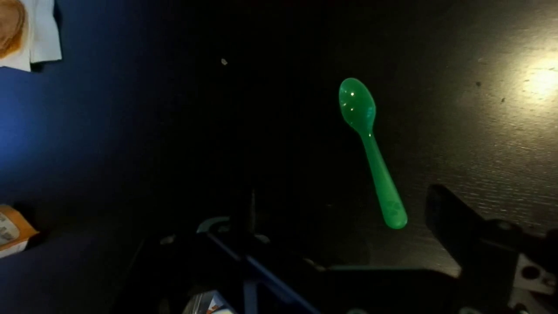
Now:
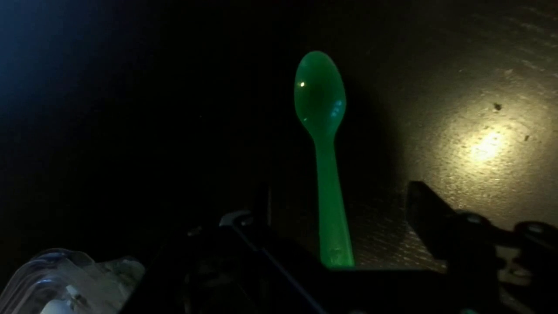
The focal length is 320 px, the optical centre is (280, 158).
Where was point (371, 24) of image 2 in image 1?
[381, 49]
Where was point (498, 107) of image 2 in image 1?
[479, 84]
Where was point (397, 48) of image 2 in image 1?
[402, 61]
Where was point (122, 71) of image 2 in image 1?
[225, 116]
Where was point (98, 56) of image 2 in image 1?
[208, 110]
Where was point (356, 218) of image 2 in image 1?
[399, 176]
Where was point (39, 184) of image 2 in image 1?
[189, 199]
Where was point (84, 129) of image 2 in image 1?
[210, 158]
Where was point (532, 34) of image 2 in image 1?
[492, 30]
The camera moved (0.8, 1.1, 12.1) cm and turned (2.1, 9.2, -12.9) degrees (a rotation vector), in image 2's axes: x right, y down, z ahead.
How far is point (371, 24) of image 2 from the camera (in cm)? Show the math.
Match in image 1: (381, 49)
Lens distortion: small
With the camera's turn undone = (381, 49) rotated by (-2.1, -9.2, 12.9) degrees = (346, 84)
Parallax in y = 84 − 24 = 60 px
Pixels from centre = 84 − 158 = -74 px
Depth = (focal length × move down − pixels from centre × move ahead) ÷ parallax = (320 × 1.1 − (-74) × 12.1) ÷ 60 = (352 − (-895.4)) ÷ 60 = 1247.4 ÷ 60 = 20.8 cm
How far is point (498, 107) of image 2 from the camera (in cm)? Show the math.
Match in image 1: (479, 84)
Lens distortion: small
With the camera's turn undone = (479, 84) rotated by (-2.1, -9.2, 12.9) degrees = (422, 138)
Parallax in x = 422 − 498 = -76 px
Pixels from centre = 422 − 280 = 142 px
Depth = (focal length × move right − pixels from centre × move ahead) ÷ parallax = (320 × 0.8 − 142 × 12.1) ÷ (-76) = (256 − 1718.2) ÷ (-76) = -1462.2 ÷ (-76) = 19.2 cm
